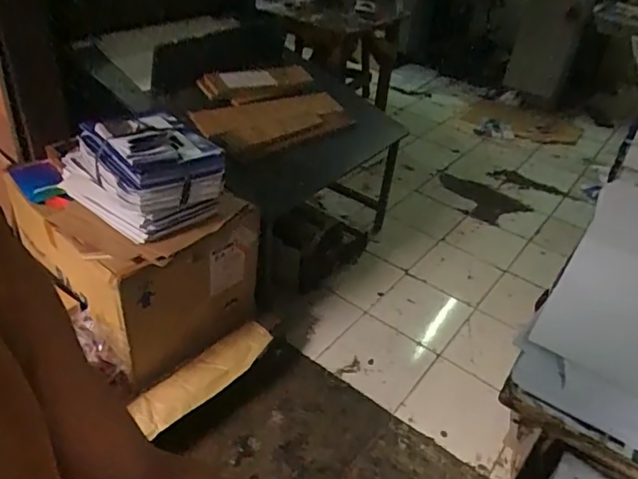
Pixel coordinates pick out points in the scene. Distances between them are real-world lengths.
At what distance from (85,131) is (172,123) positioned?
20.3cm

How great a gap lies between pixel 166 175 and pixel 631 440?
987 mm

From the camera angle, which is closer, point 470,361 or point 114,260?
point 114,260

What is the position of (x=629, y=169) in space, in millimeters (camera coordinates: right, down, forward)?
(646, -146, 1057)

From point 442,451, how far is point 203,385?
27.86 inches

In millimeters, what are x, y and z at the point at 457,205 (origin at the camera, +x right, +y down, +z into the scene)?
(718, -173, 2626)

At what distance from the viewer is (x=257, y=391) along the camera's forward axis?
160.3 centimetres

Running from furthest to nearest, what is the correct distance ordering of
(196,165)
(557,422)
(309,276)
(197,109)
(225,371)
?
(309,276)
(197,109)
(225,371)
(196,165)
(557,422)

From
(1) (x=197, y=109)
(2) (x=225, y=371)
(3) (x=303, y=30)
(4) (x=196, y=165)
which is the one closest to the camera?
(4) (x=196, y=165)

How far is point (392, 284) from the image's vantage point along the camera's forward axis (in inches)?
80.18

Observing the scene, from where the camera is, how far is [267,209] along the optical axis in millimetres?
1743

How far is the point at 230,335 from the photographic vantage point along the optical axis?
5.098ft

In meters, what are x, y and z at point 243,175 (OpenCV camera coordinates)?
(-0.248, -0.211, 1.672)

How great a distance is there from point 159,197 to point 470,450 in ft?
3.615

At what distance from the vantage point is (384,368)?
5.551ft

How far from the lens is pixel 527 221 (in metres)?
2.579

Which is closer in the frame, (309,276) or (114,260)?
(114,260)

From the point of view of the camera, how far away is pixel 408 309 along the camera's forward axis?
6.546ft

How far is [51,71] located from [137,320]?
0.847 metres

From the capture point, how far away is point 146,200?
1.119m

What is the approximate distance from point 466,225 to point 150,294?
1.624 metres

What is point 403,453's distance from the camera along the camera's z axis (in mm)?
1437

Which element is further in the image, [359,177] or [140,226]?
[359,177]
